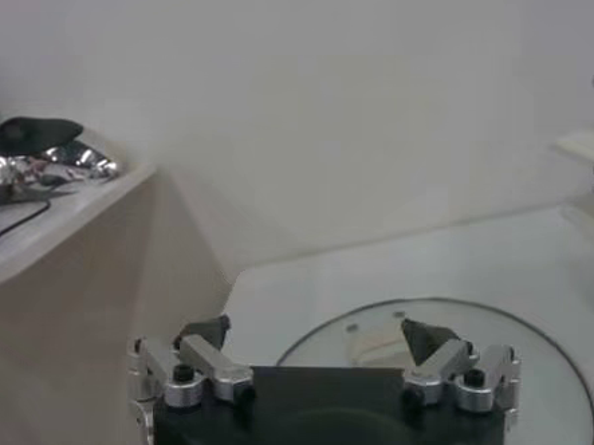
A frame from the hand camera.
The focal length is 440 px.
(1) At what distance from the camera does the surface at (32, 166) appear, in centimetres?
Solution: ~60.5 cm
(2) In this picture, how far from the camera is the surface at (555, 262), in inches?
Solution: ~20.0 in
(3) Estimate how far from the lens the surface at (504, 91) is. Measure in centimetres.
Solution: ~58.2 cm
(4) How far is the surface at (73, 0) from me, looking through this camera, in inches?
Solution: ~23.4 in
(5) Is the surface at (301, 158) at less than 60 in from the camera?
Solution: yes
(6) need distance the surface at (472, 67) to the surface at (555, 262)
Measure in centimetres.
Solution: ~26.8 cm
